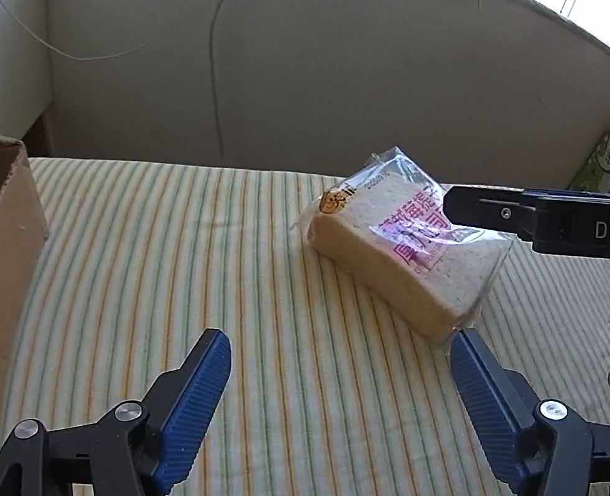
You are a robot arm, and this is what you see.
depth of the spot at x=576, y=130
About 0.691 m.

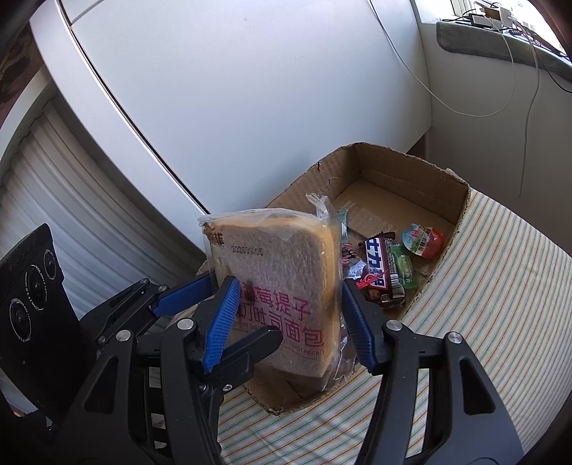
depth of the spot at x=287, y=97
About 0.255 m.

